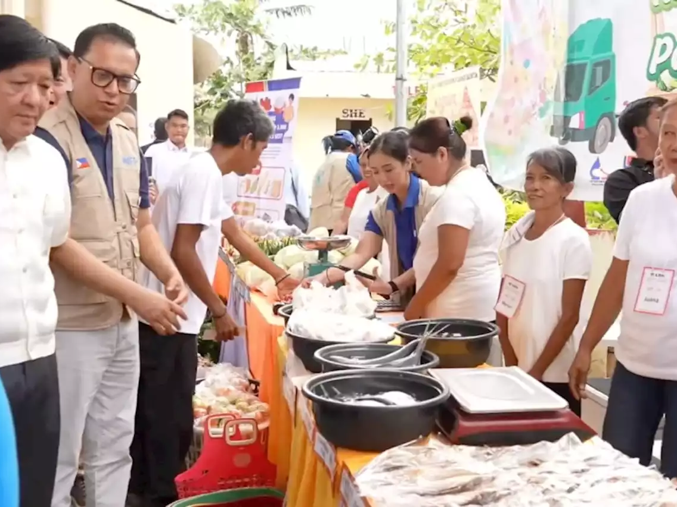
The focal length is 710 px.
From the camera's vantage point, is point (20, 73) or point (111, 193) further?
point (111, 193)

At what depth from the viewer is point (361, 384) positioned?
1.54 m

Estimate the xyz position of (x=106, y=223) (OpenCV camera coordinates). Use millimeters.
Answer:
(-663, -86, 2028)

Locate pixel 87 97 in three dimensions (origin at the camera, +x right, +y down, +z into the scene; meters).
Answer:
(-0.71, -0.44, 1.99)

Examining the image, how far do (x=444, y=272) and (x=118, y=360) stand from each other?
119cm

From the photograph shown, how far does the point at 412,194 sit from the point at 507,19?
54.9 inches

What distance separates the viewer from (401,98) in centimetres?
447

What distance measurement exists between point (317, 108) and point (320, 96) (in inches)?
18.9

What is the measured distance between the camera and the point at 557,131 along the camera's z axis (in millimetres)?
3304

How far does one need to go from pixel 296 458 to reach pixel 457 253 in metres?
1.04

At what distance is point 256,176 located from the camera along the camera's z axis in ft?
17.6

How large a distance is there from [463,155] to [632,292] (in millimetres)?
966

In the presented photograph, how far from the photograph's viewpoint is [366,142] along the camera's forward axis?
20.2 feet

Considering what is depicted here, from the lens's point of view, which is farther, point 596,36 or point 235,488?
point 596,36

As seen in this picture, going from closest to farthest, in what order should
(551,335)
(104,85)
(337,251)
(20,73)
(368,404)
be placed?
1. (368,404)
2. (20,73)
3. (104,85)
4. (551,335)
5. (337,251)

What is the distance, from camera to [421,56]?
8398 mm

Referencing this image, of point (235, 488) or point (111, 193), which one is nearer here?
point (111, 193)

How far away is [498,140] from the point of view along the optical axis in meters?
3.88

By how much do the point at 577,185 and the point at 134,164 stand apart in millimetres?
1889

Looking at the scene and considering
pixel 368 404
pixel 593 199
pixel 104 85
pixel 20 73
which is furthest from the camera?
pixel 593 199

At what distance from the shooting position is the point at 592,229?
3.77m

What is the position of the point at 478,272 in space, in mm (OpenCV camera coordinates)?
(548, 76, 2801)

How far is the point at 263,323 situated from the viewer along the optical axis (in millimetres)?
3017
